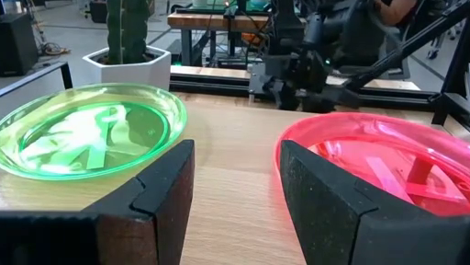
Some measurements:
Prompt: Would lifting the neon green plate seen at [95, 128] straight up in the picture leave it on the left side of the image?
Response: yes

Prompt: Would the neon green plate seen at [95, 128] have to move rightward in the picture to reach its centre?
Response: yes

